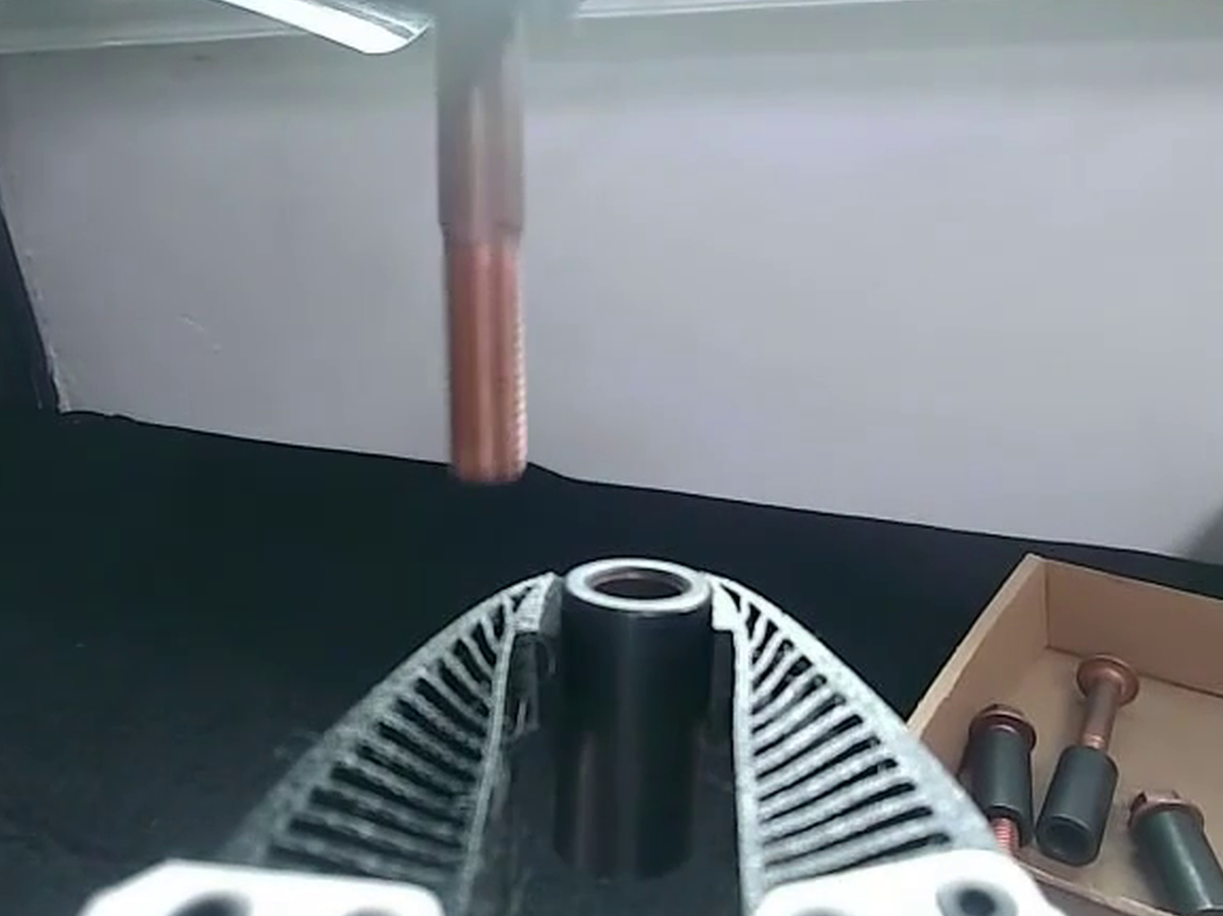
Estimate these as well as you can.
Can you tell how far the black sleeve is from the camera? [cm] Answer in a sentence.
The camera is separated from the black sleeve by 12.0 cm.

How long is the black sleeve at its longest point? [cm] Answer in a sentence.
The real-world length of the black sleeve comes to approximately 4.0 cm.

Would a 3.1 cm slot accommodate the black sleeve widthwise?
yes

